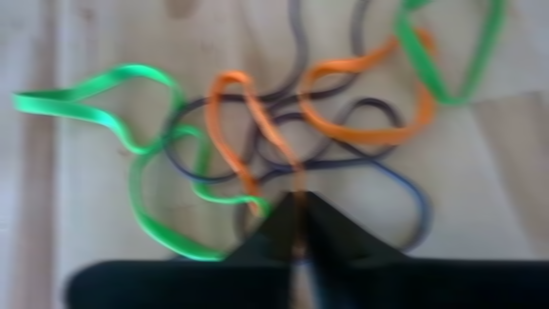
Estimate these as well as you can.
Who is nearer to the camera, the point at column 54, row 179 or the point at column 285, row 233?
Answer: The point at column 285, row 233.
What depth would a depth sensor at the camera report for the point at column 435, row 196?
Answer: ~4.2 inches.
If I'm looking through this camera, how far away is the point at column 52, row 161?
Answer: ~4.7 inches.
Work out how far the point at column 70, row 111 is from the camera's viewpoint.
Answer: ~4.6 inches.
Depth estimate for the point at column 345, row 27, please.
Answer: ~5.1 inches.
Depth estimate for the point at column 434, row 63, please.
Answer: ~4.8 inches.
